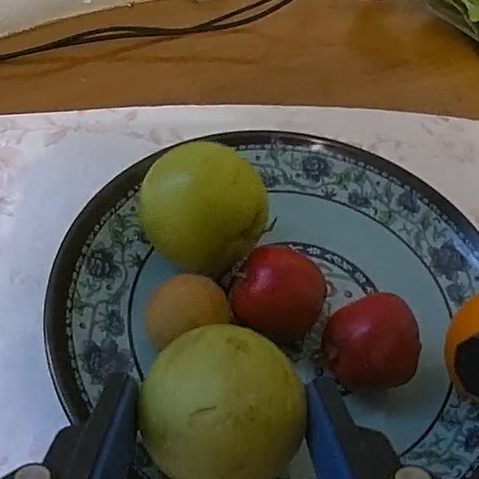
Q: Discarding the one that sits lower in the picture, which of the red fruit at (371, 339) or the green pear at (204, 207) is kept?
A) the green pear
B) the red fruit
A: A
Q: From which side should air be blown at the red fruit at (371, 339) to move it away from the photo's middle, left or right?
A) left
B) right
A: A
Q: If I tell a helper to swap the green pear with the red fruit at (371, 339), in which direction would they carry the green pear across the image, left or right?
A) left
B) right
A: B
